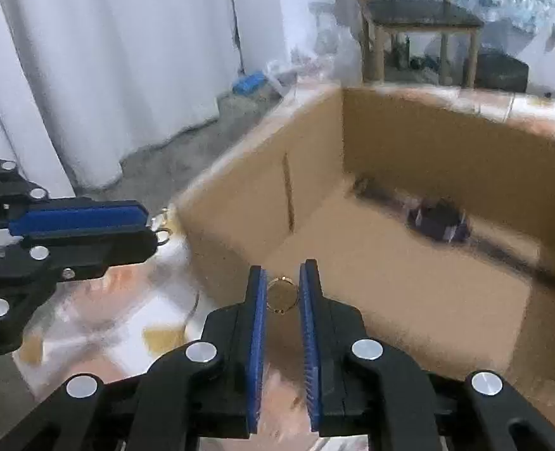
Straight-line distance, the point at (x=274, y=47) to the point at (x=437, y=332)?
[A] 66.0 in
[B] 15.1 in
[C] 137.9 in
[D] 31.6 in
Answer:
A
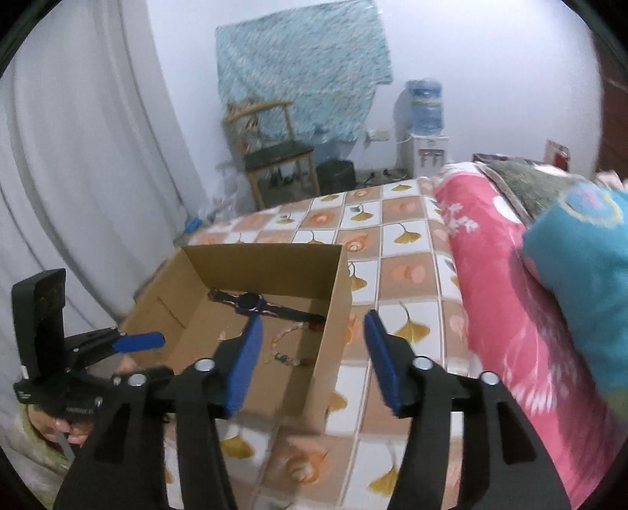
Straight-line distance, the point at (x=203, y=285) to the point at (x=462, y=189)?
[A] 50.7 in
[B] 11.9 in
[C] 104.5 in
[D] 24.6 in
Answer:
D
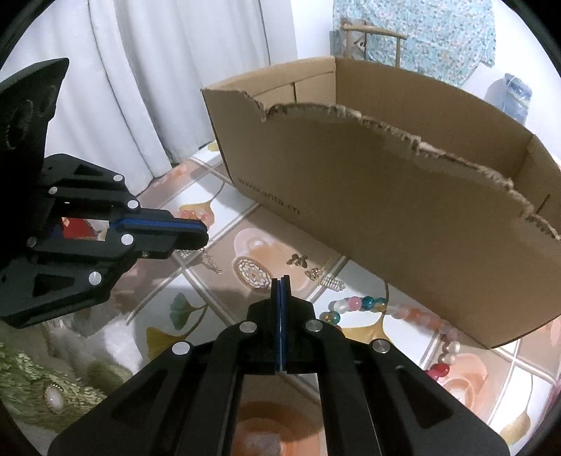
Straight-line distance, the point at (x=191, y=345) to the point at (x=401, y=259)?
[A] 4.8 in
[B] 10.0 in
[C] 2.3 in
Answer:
A
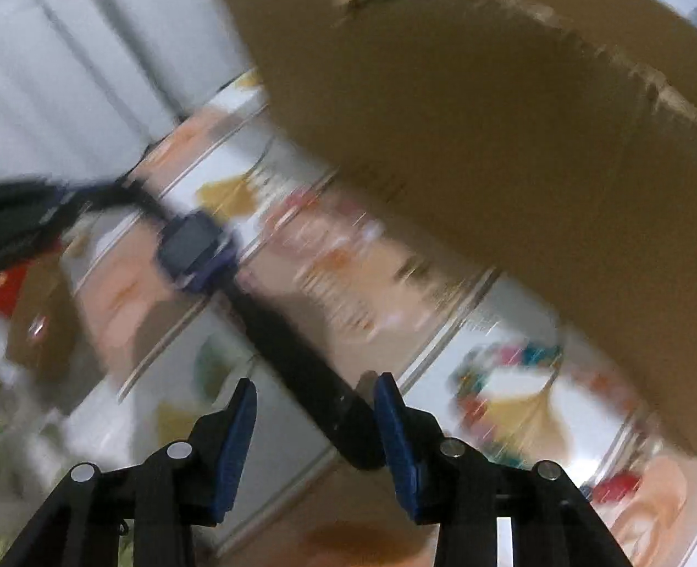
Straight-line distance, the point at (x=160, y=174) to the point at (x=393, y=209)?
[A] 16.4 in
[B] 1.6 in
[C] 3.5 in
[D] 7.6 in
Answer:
D
